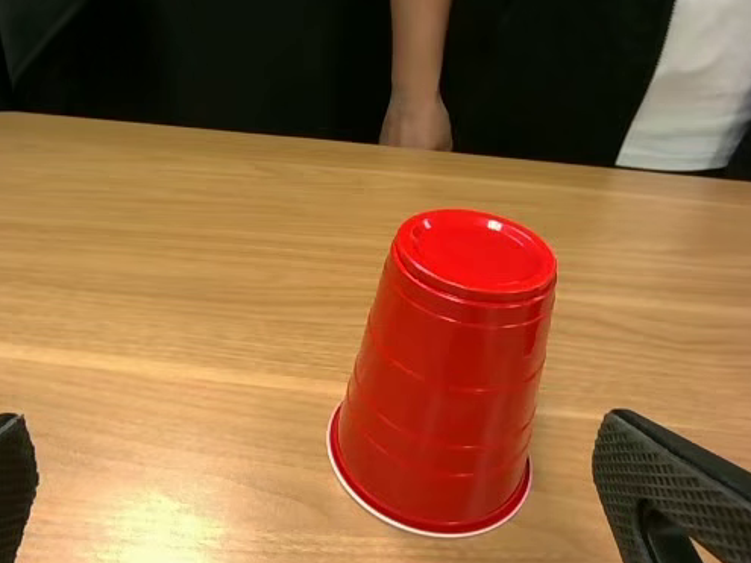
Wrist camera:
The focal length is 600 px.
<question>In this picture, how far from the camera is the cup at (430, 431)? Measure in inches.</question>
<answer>9.1 in</answer>
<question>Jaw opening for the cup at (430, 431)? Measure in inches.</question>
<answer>2.9 in</answer>
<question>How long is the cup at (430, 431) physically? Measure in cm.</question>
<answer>13.5 cm</answer>
